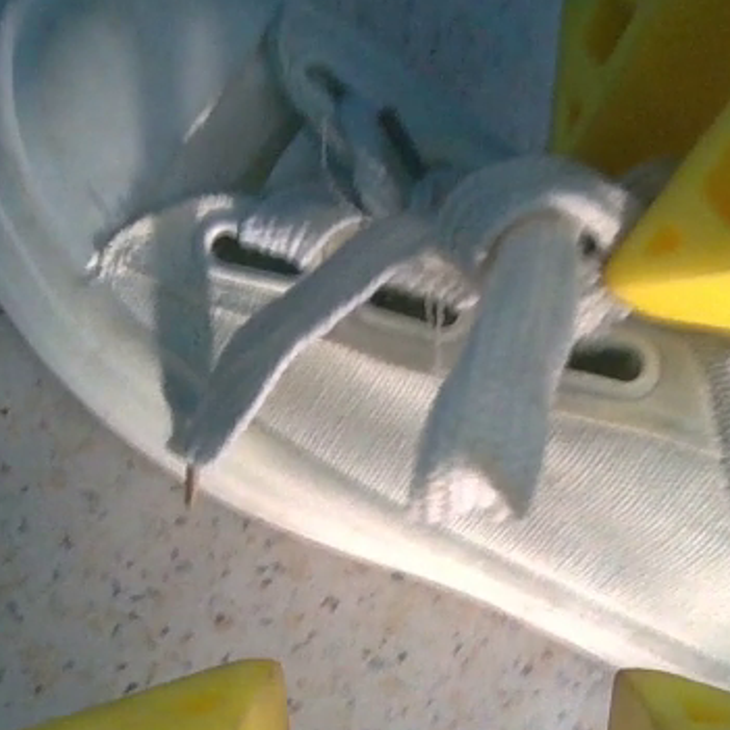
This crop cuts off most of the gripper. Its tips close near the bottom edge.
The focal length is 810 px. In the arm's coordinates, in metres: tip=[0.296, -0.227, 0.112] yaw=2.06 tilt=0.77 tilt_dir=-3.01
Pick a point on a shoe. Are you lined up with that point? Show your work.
Shoe: pixel (319, 296)
Where the gripper would land, going straight down: (308, 659)
Error right in the image ≈ -0.013 m
Error up in the image ≈ 0.060 m
Image right, in the arm's axes = (cos(yaw), sin(yaw)) = (cos(2.06), sin(2.06)) = (-0.470, 0.883)
Image up, in the arm's axes = (-sin(yaw), cos(yaw)) = (-0.883, -0.470)
Move = error right × image right + error up × image up = -0.013 × (-0.470, 0.883) + 0.060 × (-0.883, -0.470) = (-0.047, -0.040) m
Target = tip + move = (0.296, -0.227) + (-0.047, -0.040) = (0.249, -0.267) m
Distance to move = √((-0.047)² + (-0.040)²) = 0.062 m
Lined up (within 0.02 m)? 0.062 ≥ 0.02, so no
